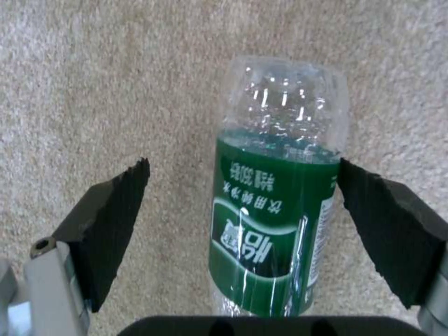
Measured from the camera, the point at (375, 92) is 13 centimetres away.
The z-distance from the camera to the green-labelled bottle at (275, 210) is 10 centimetres.
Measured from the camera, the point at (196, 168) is 16 centimetres away.
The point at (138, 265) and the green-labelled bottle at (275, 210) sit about 12 centimetres from each other.
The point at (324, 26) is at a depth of 14 centimetres.
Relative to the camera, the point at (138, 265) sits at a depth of 17 centimetres.
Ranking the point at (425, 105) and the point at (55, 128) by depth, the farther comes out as the point at (55, 128).
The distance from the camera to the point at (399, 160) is 14 centimetres.
